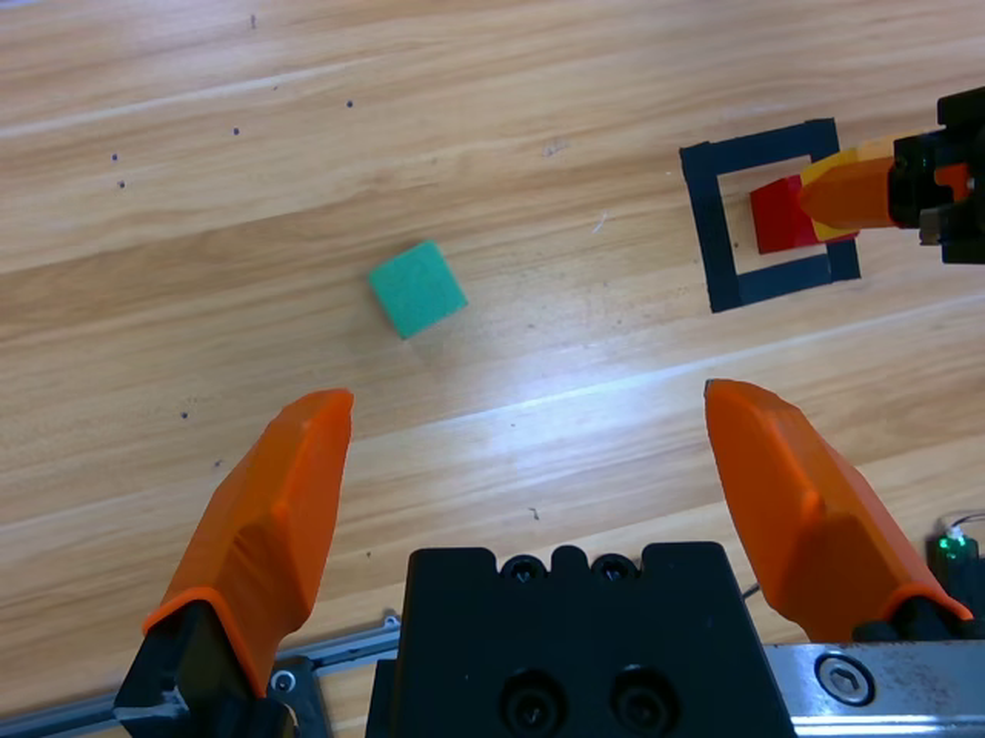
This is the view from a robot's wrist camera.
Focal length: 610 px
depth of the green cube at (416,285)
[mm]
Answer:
around 319 mm
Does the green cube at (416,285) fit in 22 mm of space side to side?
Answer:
no
